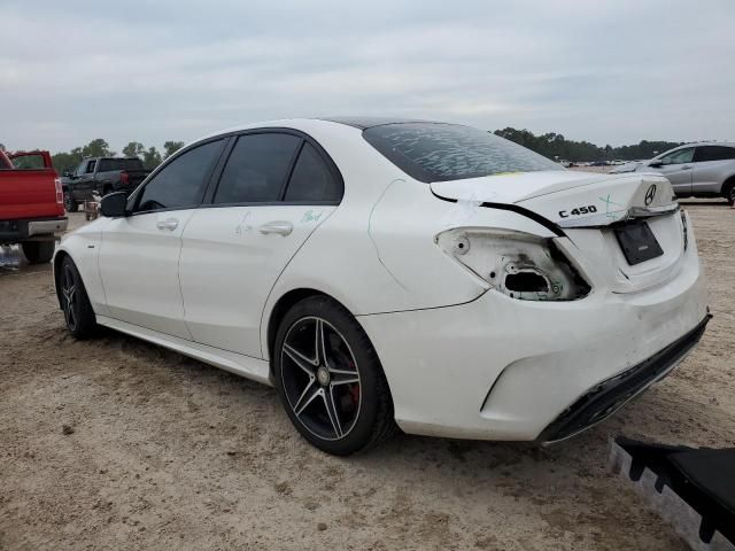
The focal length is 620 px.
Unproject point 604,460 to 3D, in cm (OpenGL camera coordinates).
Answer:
(104, -82, -271)

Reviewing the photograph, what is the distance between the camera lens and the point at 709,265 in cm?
715

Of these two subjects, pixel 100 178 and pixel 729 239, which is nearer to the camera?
pixel 729 239

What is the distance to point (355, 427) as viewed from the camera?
8.64 ft

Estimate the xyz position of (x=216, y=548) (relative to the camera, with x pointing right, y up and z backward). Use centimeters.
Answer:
(-54, -98, -222)

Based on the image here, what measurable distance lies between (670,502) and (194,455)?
202 cm

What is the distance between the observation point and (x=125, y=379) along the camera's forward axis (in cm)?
395

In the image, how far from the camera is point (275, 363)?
9.86 feet

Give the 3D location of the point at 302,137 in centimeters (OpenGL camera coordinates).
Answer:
(-32, 69, -307)

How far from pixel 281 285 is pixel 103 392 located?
1.65m

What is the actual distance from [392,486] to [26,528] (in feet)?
4.70

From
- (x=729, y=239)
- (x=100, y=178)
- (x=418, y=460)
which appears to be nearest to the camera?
(x=418, y=460)

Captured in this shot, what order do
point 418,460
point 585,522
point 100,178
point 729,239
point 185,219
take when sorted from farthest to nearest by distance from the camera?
point 100,178
point 729,239
point 185,219
point 418,460
point 585,522

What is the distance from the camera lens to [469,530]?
88.9 inches

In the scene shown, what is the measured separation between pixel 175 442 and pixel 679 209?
270 centimetres

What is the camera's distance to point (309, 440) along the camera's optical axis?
2895 mm

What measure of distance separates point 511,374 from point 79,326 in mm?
3799

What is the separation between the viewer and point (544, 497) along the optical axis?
8.05 feet

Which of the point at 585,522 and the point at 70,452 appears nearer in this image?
the point at 585,522

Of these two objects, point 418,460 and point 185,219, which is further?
point 185,219

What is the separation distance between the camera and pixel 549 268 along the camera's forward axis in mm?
2168

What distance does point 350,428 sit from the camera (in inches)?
105

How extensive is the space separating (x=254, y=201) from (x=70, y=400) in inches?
65.3
